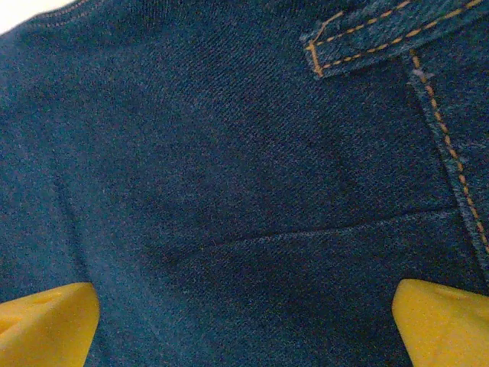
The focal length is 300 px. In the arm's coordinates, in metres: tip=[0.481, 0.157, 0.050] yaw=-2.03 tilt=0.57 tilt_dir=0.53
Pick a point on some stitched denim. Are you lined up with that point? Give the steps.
Stitched denim: at (245, 200)
Where the gripper would land: (274, 269)
Offset right in the picture ≈ -0.012 m
Offset up in the picture ≈ 0.025 m
Picture right, in the arm's axes = (cos(yaw), sin(yaw)) = (cos(-2.03), sin(-2.03)) = (-0.443, -0.896)
Picture up, in the arm's axes = (-sin(yaw), cos(yaw)) = (0.896, -0.443)
Move = offset right × picture right + offset up × picture up = -0.012 × (-0.443, -0.896) + 0.025 × (0.896, -0.443) = (0.028, 0.000) m
Goal = tip + move = (0.481, 0.157) + (0.028, 0.000) = (0.509, 0.157) m
Length of the move = √(0.028² + 0.000²) = 0.028 m
Lined up (within 0.02 m)? 0.028 ≥ 0.02, so no
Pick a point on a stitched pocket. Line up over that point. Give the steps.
Stitched pocket: at (347, 42)
Where the gripper would land: (274, 269)
Offset right in the picture ≈ 0.023 m
Offset up in the picture ≈ 0.077 m
Picture right, in the arm's axes = (cos(yaw), sin(yaw)) = (cos(-2.03), sin(-2.03)) = (-0.443, -0.896)
Picture up, in the arm's axes = (-sin(yaw), cos(yaw)) = (0.896, -0.443)
Move = offset right × picture right + offset up × picture up = 0.023 × (-0.443, -0.896) + 0.077 × (0.896, -0.443) = (0.059, -0.055) m
Goal = tip + move = (0.481, 0.157) + (0.059, -0.055) = (0.540, 0.102) m
Length of the move = √(0.059² + (-0.055)²) = 0.081 m
Already lined up (within 0.02 m)? 0.081 ≥ 0.02, so no
